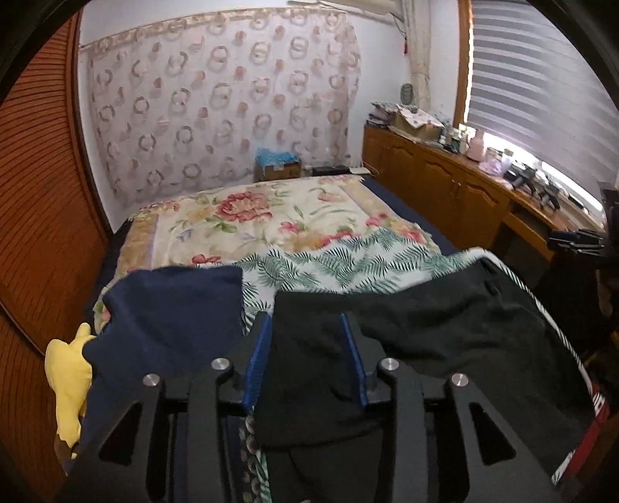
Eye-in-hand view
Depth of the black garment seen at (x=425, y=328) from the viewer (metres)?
0.277
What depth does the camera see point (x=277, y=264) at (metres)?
0.708
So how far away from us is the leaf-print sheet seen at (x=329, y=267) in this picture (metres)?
0.743
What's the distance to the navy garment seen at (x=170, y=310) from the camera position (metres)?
0.180
